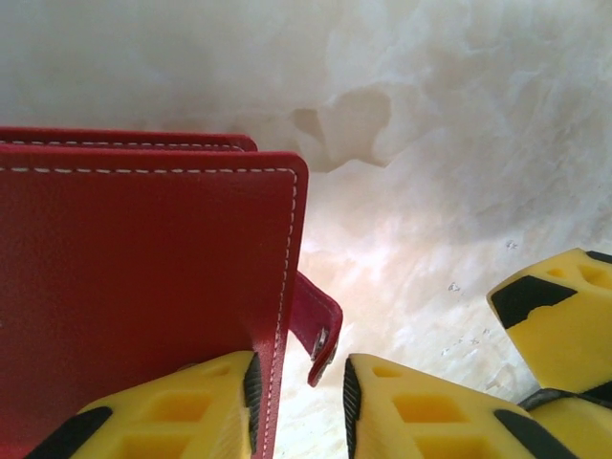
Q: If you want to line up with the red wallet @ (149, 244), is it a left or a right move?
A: Left
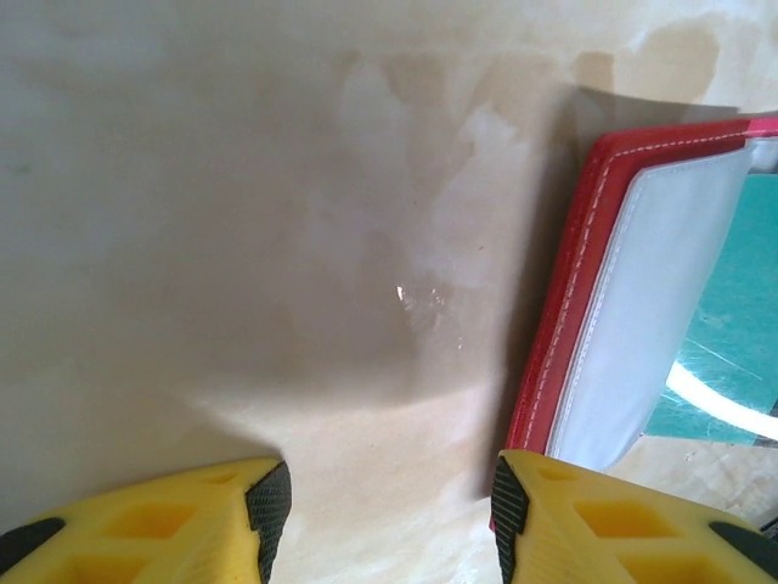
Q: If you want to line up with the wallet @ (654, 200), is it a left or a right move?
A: Right
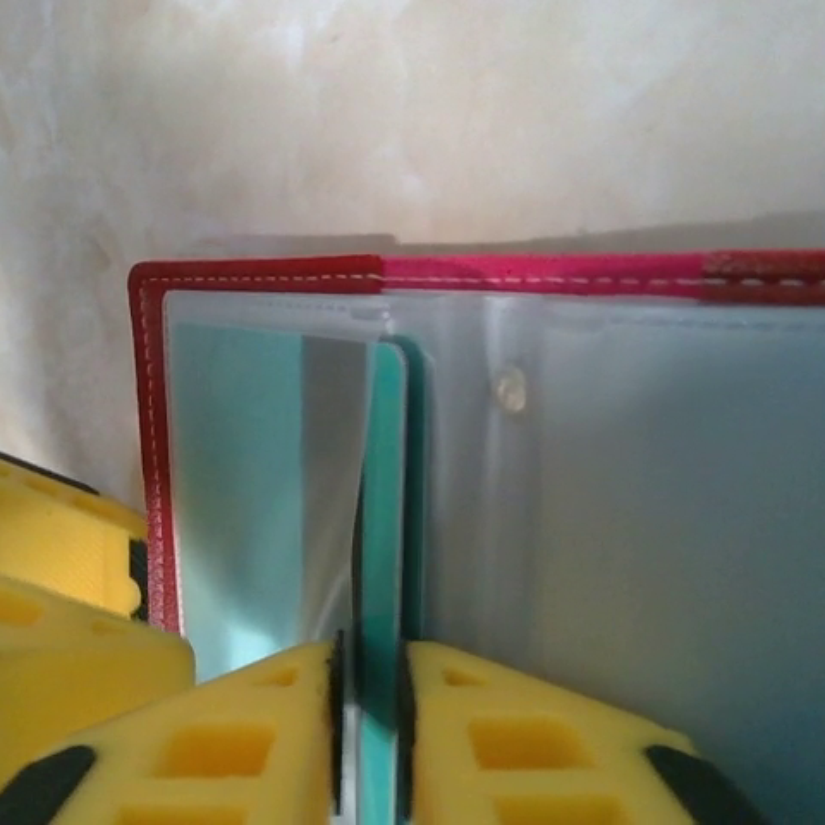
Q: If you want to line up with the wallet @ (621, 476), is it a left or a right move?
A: Right
